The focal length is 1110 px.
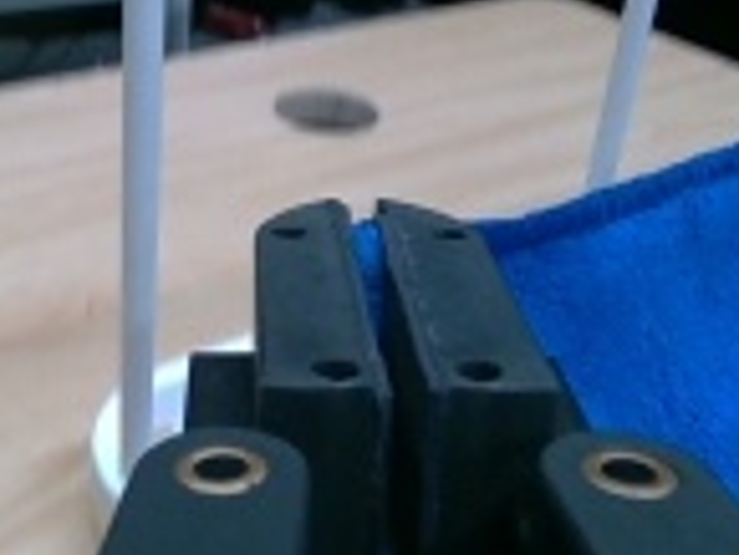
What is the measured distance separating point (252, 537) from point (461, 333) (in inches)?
1.08

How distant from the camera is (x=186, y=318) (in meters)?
0.359

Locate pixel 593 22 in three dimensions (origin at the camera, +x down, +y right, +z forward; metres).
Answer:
(-0.152, 0.132, 0.673)

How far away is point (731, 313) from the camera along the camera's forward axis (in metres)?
0.182

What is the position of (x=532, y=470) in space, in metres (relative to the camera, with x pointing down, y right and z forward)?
(0.013, 0.011, 0.076)

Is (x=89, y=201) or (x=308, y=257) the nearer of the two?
(x=308, y=257)

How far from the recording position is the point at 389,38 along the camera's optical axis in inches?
23.96

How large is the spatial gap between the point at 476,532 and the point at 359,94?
47.0 centimetres

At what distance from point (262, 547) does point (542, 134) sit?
1.547 ft

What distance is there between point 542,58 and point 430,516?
55.4 cm

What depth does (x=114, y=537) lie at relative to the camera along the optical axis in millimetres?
64

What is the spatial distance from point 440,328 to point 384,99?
1.509ft

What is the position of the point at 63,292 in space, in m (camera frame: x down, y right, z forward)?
(0.005, -0.103, 0.363)

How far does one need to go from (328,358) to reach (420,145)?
1.379ft

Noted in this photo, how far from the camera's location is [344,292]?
9.3 centimetres

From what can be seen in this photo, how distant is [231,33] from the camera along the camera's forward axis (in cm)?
232.1

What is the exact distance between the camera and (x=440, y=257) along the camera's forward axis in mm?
100

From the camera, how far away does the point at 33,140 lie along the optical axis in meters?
0.452

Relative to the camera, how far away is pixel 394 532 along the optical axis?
0.090 metres
